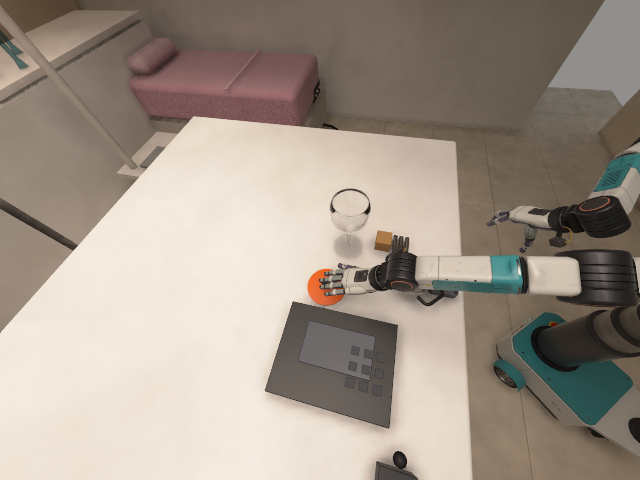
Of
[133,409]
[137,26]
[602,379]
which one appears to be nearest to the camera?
[133,409]

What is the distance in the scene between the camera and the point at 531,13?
5.534 ft

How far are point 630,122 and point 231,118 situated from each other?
3152 mm

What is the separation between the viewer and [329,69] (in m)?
2.29

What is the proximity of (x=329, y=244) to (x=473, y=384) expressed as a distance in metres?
1.11

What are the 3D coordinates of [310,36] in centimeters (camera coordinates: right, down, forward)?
(-8.0, -171.4, 211.0)

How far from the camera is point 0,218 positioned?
1453 millimetres

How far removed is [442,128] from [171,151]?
7.696 feet

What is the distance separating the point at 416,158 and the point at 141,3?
2.88 meters

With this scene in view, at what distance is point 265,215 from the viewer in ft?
3.24

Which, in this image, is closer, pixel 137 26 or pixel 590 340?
pixel 590 340

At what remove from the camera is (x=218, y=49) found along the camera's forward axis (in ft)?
7.82

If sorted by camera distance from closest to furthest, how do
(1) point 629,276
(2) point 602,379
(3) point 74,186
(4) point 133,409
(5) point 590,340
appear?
(1) point 629,276
(4) point 133,409
(5) point 590,340
(2) point 602,379
(3) point 74,186

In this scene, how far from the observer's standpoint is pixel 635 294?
39.6cm

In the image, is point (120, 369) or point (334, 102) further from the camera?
point (334, 102)

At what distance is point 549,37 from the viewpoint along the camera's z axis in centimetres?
176.0

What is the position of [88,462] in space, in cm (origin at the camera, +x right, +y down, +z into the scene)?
(-55.7, 53.6, 60.3)

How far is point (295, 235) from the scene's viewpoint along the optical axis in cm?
92.7

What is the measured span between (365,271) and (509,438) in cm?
123.2

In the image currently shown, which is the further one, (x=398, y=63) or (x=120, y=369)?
(x=398, y=63)

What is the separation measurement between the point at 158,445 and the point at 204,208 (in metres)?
0.76

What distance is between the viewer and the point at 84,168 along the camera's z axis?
71.66 inches

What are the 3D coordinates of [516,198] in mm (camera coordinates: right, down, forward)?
(1496, -316, 1908)
